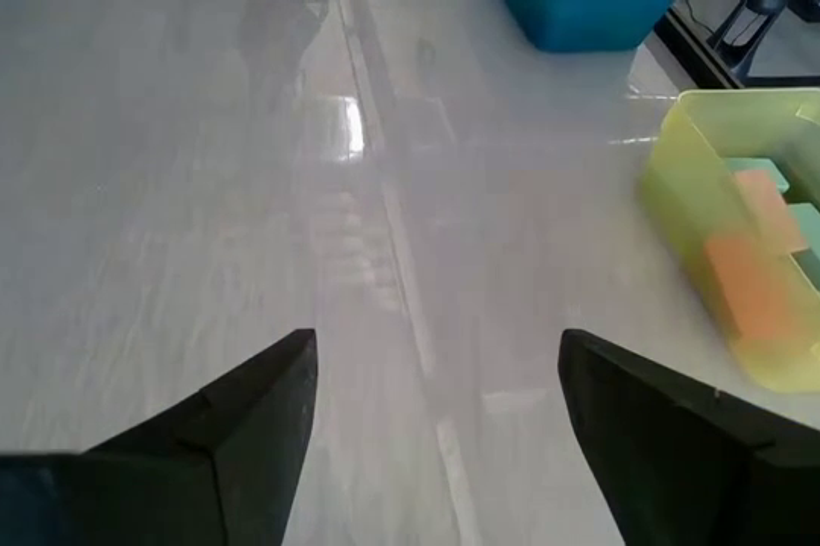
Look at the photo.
(1) If this photo were flipped left-to-right, on which side would the yellow bin at (797, 331) appear, left or right?
Solution: Left
(2) To look directly at the orange block at (756, 305), should a person sharing the camera's viewpoint turn left or right?
Solution: Right
(3) Suppose the image is mirrored across its horizontal midline. Is the yellow bin at (797, 331) then right or left of centre?
Solution: Right
